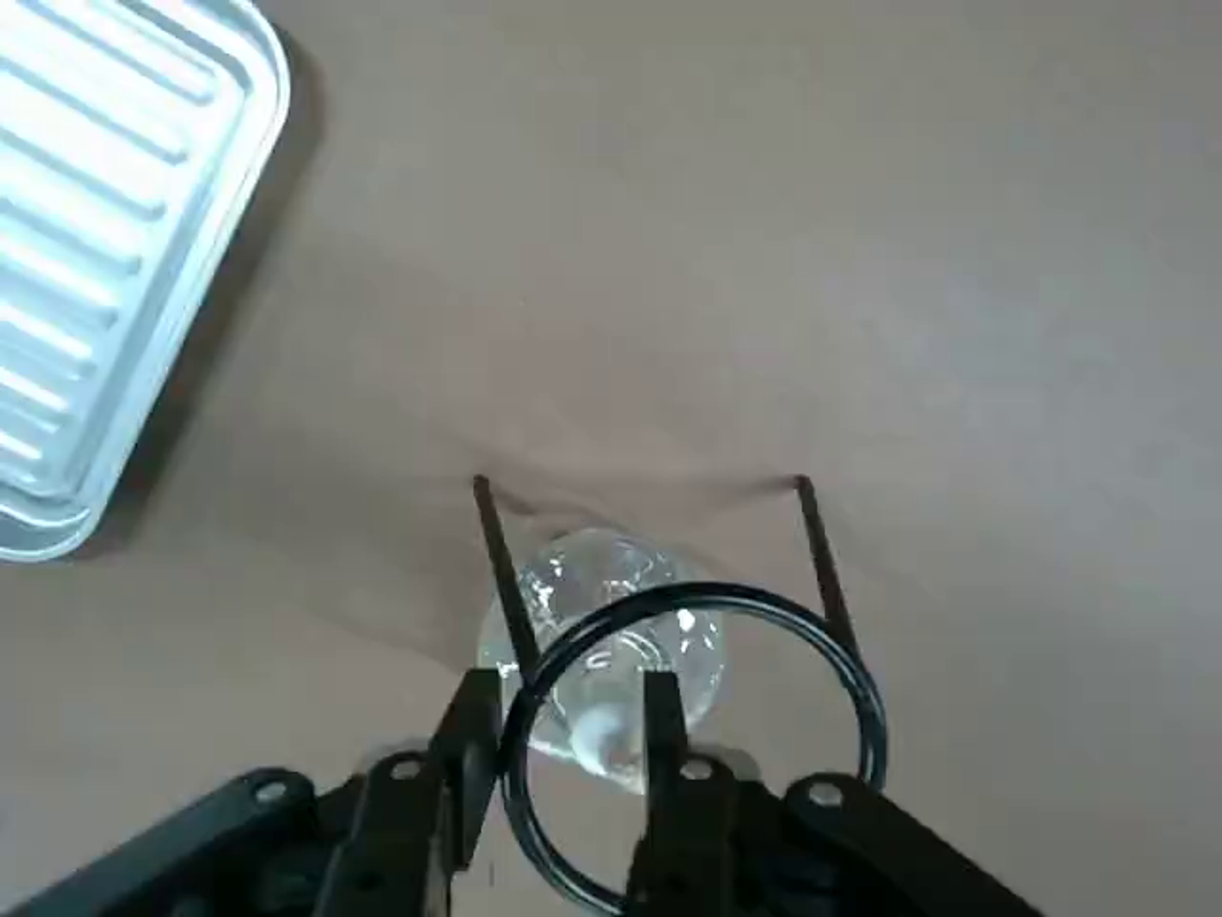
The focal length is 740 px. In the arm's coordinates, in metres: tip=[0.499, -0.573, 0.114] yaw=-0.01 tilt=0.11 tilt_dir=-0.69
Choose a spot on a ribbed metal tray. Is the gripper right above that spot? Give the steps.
Ribbed metal tray: at (142, 106)
Spot straight below the gripper: (569, 548)
Gap right in the picture ≈ -0.130 m
Gap up in the picture ≈ 0.149 m
Picture right, in the arm's axes = (cos(yaw), sin(yaw)) = (cos(-0.01), sin(-0.01)) = (1.000, -0.010)
Picture up, in the arm's axes = (-sin(yaw), cos(yaw)) = (0.010, 1.000)
Move = gap right × picture right + gap up × picture up = -0.130 × (1.000, -0.010) + 0.149 × (0.010, 1.000) = (-0.129, 0.150) m
New position = tip + move = (0.499, -0.573) + (-0.129, 0.150) = (0.370, -0.423) m
Length of the move = √((-0.129)² + 0.150²) = 0.198 m
Lined up (within 0.02 m)? 0.198 ≥ 0.02, so no
